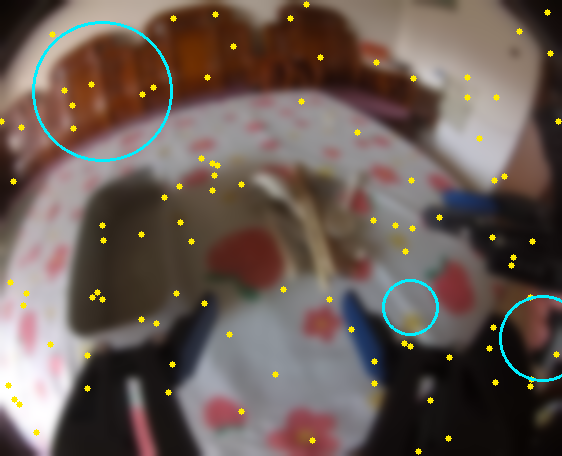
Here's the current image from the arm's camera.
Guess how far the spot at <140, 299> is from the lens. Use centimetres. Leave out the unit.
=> 18.1
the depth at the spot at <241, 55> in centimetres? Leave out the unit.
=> 90.9
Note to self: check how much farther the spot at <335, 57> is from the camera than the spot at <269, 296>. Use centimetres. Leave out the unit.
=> 86.8
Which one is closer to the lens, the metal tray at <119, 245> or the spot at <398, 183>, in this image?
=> metal tray at <119, 245>
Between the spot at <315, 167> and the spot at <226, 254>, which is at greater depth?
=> spot at <315, 167>
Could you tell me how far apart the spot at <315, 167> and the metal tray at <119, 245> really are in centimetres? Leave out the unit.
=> 30.5
